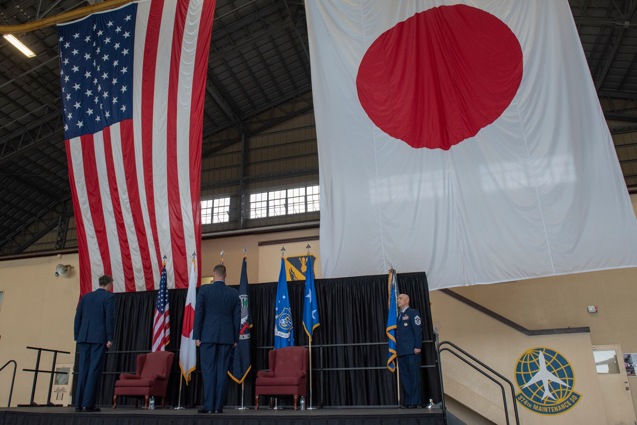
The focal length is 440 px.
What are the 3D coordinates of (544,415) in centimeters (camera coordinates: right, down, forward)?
(345, 310, 680)

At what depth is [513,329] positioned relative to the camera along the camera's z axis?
23.2 ft

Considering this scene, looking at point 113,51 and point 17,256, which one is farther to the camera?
point 17,256

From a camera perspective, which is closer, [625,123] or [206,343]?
[206,343]

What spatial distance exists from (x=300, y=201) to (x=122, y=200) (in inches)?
437

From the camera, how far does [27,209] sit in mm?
20906

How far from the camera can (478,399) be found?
6785mm

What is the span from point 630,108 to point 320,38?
15.4 meters

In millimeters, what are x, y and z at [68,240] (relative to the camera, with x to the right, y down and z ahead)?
(-11814, 1340, 21016)

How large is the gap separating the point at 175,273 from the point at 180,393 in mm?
1636

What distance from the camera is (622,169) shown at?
54.5 feet

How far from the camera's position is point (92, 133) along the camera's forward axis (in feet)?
23.3

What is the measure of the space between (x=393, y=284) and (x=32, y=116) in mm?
15176

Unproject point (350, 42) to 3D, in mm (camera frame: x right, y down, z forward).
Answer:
(459, -2412, 6305)

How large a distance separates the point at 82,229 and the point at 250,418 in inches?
180

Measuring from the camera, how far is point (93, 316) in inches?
195

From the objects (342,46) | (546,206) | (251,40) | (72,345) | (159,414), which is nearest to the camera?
(159,414)

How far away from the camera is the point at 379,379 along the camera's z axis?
5.66 m

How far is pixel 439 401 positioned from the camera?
5.31 metres

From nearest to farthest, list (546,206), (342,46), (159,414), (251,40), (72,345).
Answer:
(159,414)
(546,206)
(342,46)
(72,345)
(251,40)

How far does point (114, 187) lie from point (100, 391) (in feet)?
9.97

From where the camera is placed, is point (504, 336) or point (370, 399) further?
point (504, 336)

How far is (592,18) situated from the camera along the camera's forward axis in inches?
520
